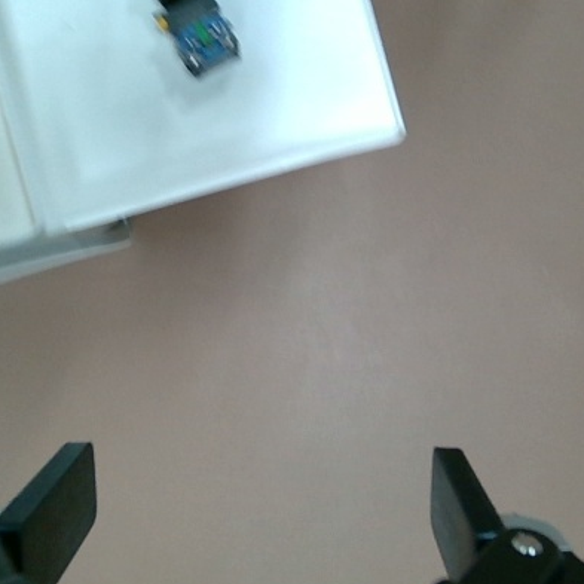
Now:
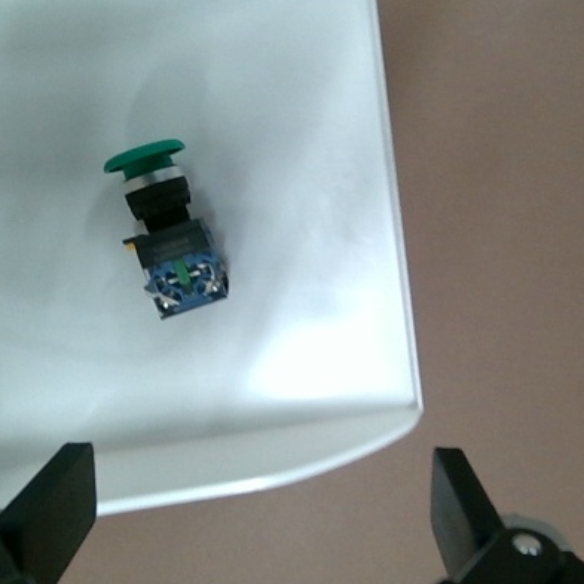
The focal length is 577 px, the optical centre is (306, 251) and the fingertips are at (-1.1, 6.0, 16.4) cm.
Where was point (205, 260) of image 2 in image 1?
[217, 20]
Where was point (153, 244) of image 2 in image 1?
[175, 10]
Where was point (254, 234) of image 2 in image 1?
[254, 15]
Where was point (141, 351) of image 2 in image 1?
[182, 111]
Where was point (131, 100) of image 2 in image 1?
out of view
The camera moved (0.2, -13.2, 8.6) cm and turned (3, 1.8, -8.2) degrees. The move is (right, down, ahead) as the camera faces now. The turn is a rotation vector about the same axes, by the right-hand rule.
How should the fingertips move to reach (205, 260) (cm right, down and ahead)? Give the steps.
In image 1: (217, 20)
Lens distortion: small
Corrected for the turn = (217, 20) rotated by (-3, -1.8, 8.2) degrees = (232, 42)
Parallax in y = 42 − 260 = -218 px
Pixels from centre = 42 − 251 = -209 px
Depth = (focal length × move down − pixels from centre × move ahead) ÷ parallax = (577 × (-13.2) − (-209) × 8.6) ÷ (-218) = (-7616.4 − (-1797.4)) ÷ (-218) = -5819 ÷ (-218) = 26.7 cm
Right of the camera = (x − centre x) × depth ÷ focal length = (205 − 306) × 26.7 ÷ 577 = -4.7 cm
Down from the camera = (y − centre y) × depth ÷ focal length = (260 − 251) × 26.7 ÷ 577 = 0.4 cm
Offset = (right, down, depth) − fingertips = (-4.7, 0.4, 26.7) − (-1.1, 6.0, 16.4) = (-3.6, -5.6, 10.3) cm
Between the fingers? no
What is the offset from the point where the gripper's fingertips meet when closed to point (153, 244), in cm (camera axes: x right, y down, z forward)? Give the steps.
In image 1: (175, 10)
Lens distortion: small
Corrected for the turn = (175, 10) rotated by (-3, -1.8, 8.2) degrees = (192, 26)
Parallax in y = 26 − 244 = -218 px
Pixels from centre = 26 − 251 = -225 px
Depth = (focal length × move down − pixels from centre × move ahead) ÷ parallax = (577 × (-13.2) − (-225) × 8.6) ÷ (-218) = (-7616.4 − (-1935)) ÷ (-218) = -5681.4 ÷ (-218) = 26.1 cm
Right of the camera = (x − centre x) × depth ÷ focal length = (153 − 306) × 26.1 ÷ 577 = -6.9 cm
Down from the camera = (y − centre y) × depth ÷ focal length = (244 − 251) × 26.1 ÷ 577 = -0.3 cm
Offset = (right, down, depth) − fingertips = (-6.9, -0.3, 26.1) − (-1.1, 6.0, 16.4) = (-5.8, -6.3, 9.7) cm
Between the fingers? no
